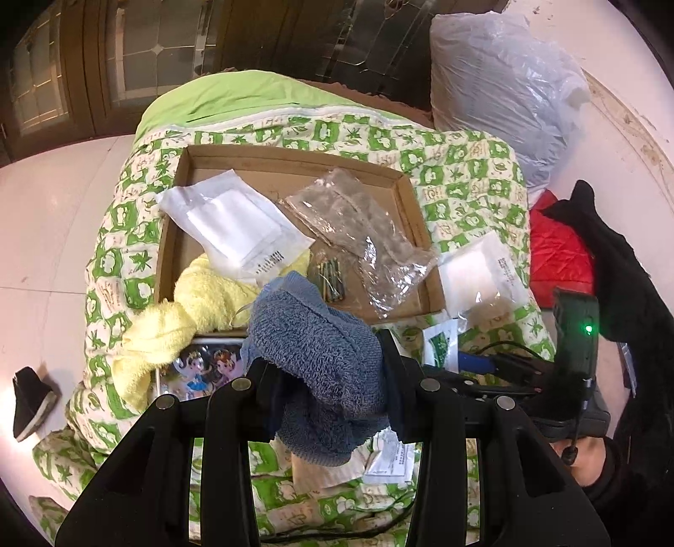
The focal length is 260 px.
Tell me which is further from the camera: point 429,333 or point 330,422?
point 429,333

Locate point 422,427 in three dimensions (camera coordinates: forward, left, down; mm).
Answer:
(68, -28, 47)

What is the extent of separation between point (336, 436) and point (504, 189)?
454 mm

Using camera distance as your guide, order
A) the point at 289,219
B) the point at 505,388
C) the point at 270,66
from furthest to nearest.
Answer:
the point at 270,66 > the point at 289,219 > the point at 505,388

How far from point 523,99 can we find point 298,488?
0.690 meters

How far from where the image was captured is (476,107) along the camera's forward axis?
0.407 metres

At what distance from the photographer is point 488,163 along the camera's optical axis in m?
0.361

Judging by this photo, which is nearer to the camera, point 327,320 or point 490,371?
point 327,320

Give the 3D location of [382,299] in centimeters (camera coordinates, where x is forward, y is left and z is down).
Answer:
(28.7, -5.6, 2.7)

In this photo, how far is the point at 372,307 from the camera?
0.288m

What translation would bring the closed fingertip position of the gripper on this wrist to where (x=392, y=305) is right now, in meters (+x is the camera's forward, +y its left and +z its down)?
(0.158, -0.068, -0.001)

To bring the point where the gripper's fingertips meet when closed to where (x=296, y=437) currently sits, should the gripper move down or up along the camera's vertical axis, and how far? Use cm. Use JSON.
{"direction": "down", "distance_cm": 3.5}

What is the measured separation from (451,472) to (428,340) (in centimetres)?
19.0

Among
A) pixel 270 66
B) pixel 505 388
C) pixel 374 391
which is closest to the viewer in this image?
pixel 374 391

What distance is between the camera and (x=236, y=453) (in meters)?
0.052

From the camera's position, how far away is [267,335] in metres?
0.099

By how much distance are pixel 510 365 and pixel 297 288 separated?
0.720 ft

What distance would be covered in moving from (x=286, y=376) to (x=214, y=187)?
23.3cm

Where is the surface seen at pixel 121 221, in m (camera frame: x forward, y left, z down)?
(0.225, 0.248, -0.063)

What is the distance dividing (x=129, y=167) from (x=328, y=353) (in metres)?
0.387

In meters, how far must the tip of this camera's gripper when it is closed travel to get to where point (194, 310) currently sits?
0.107

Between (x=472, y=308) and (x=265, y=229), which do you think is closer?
(x=265, y=229)

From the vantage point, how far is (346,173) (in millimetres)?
309

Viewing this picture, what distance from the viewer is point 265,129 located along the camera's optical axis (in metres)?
0.339

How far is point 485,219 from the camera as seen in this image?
345mm

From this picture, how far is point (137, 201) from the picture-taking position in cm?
23.2

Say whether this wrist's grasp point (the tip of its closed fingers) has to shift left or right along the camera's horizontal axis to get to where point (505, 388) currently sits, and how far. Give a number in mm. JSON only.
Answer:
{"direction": "right", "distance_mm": 131}
